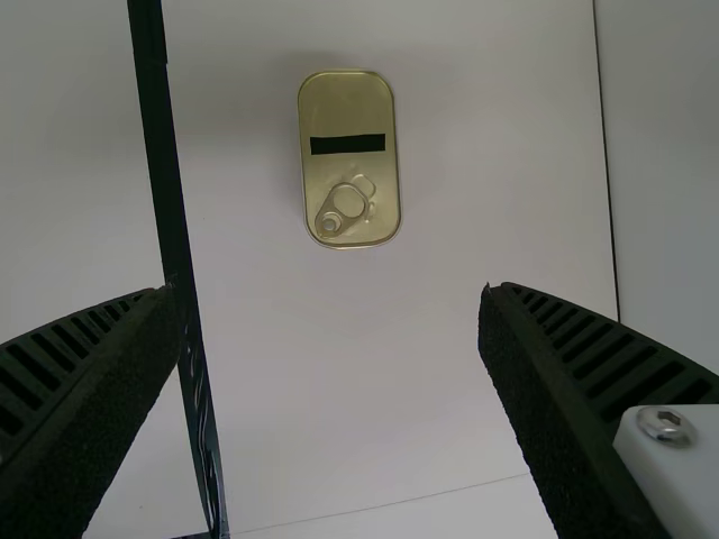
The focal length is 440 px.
If I'm looking through this camera, how far away is the SPAM tin? A rough figure will do. Answer in a sentence. Relative to the camera, the SPAM tin sits at a depth of 25 centimetres.
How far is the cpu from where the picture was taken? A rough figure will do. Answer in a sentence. I'd need a view that shows the cpu, and this one doesn't.
